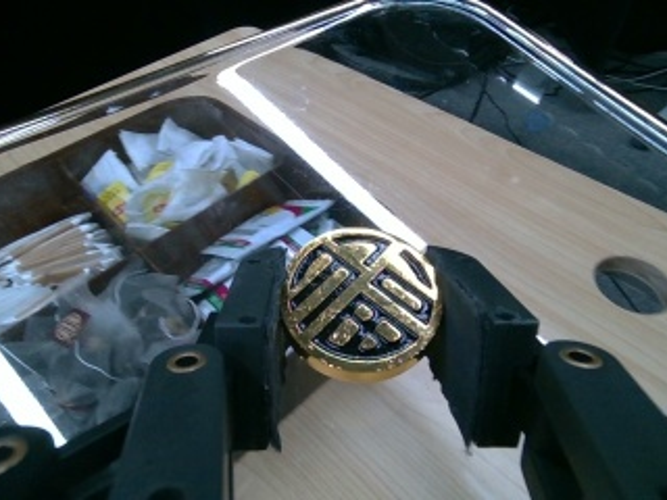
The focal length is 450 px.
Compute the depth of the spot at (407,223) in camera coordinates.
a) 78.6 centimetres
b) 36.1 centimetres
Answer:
b)
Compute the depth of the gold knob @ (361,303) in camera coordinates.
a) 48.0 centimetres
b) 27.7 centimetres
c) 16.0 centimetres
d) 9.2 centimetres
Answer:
d)
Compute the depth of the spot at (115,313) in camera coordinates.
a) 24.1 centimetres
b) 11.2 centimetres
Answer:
a)
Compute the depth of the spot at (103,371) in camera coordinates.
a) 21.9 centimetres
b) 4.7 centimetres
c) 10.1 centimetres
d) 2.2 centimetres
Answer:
a)
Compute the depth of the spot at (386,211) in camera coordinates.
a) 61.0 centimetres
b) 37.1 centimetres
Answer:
b)
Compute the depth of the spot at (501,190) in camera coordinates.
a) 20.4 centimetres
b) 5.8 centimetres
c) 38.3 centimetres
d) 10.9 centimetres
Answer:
c)
